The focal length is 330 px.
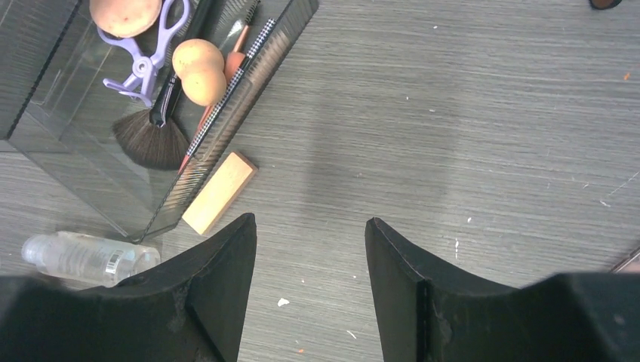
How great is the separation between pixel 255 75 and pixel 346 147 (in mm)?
93

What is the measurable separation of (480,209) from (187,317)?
0.242 meters

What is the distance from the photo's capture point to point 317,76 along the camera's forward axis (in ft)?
0.882

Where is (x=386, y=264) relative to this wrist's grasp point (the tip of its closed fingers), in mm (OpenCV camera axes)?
(25, 7, -45)

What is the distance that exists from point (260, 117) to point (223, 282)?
8.00 inches

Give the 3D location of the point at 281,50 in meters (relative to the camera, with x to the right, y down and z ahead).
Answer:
(-0.028, -0.109, 0.262)

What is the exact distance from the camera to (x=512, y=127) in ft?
0.811

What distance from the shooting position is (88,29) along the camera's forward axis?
0.949ft

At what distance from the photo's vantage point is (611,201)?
239mm

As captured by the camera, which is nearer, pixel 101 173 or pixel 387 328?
pixel 387 328

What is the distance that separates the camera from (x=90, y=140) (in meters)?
0.306

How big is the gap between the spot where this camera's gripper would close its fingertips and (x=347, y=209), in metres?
0.126

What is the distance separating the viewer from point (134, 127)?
11.13 inches

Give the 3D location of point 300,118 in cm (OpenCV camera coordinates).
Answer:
(-1.3, -5.5, 27.3)

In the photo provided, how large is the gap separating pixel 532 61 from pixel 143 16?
0.307m

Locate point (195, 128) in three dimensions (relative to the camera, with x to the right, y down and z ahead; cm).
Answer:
(-10.7, -5.0, 28.9)

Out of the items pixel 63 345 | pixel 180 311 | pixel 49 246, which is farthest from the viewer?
pixel 49 246

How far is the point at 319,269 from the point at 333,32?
7.75 inches

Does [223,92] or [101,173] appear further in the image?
[101,173]

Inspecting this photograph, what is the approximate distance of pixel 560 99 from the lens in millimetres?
241

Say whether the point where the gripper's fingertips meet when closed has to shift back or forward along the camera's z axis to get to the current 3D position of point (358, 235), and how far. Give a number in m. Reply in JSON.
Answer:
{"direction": "forward", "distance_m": 0.122}

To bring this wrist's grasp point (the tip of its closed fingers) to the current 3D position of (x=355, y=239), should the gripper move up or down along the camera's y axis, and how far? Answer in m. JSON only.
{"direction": "down", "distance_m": 0.027}

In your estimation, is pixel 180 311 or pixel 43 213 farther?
pixel 43 213

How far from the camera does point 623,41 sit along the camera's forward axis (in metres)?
0.232

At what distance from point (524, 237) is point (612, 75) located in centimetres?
13.3

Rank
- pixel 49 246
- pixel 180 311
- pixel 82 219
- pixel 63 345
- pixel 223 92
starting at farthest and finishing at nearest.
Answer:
pixel 82 219 → pixel 49 246 → pixel 223 92 → pixel 180 311 → pixel 63 345

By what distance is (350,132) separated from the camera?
0.877ft
